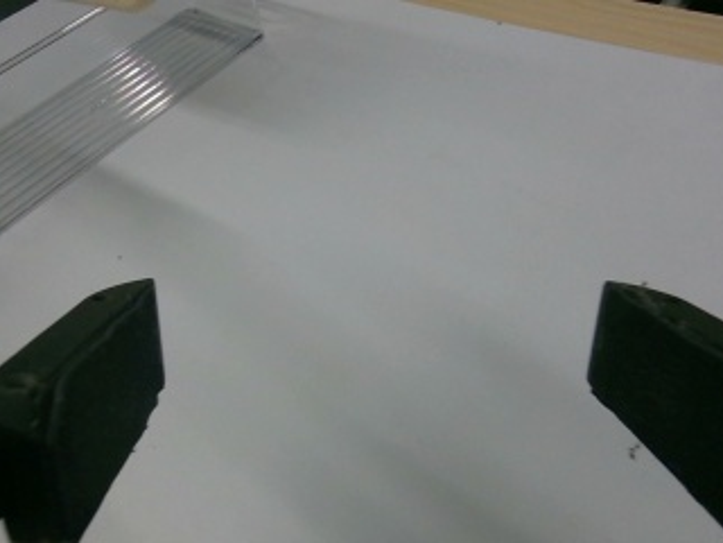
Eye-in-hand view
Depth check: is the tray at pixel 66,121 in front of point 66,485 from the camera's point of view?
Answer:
No
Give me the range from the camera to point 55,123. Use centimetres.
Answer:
32
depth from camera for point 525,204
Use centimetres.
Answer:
24
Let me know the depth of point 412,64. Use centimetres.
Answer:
32
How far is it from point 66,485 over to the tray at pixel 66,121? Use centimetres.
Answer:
34
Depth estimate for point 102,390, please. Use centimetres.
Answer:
7
